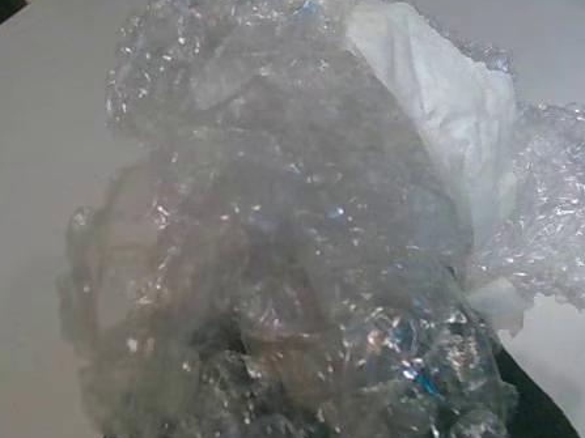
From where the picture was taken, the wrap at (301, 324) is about 6 cm away.
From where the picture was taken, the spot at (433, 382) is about 6 cm away.
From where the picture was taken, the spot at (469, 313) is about 7 cm away.
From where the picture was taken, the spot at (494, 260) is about 10 cm away.
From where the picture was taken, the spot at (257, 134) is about 8 cm away.
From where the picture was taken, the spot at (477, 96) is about 9 cm away.
